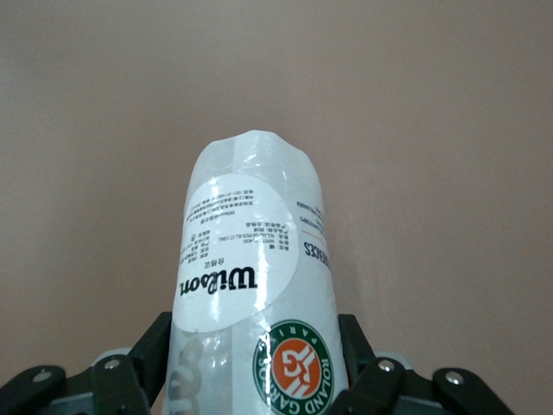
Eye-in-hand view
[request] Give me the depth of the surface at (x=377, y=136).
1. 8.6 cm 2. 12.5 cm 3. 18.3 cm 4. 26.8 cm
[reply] 4. 26.8 cm
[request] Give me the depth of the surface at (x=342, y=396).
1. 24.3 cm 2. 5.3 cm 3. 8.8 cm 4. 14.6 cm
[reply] 3. 8.8 cm
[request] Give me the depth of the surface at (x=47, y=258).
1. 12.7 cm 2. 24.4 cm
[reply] 2. 24.4 cm
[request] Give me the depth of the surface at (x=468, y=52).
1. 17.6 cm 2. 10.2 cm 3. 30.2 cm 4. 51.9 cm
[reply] 3. 30.2 cm
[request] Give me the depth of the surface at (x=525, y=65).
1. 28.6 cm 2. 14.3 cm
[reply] 1. 28.6 cm
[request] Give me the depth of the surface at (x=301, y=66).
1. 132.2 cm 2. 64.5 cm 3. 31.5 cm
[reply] 3. 31.5 cm
